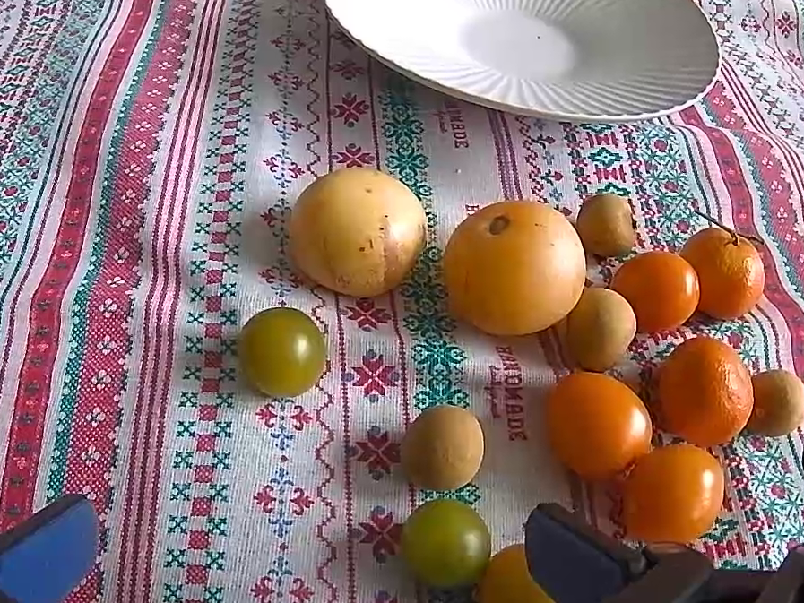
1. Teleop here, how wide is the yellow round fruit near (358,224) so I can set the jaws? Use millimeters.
47
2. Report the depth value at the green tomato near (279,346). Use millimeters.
212
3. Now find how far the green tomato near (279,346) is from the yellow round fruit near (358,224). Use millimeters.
52
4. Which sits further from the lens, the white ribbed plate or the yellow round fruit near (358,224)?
white ribbed plate
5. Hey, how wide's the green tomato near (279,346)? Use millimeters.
28
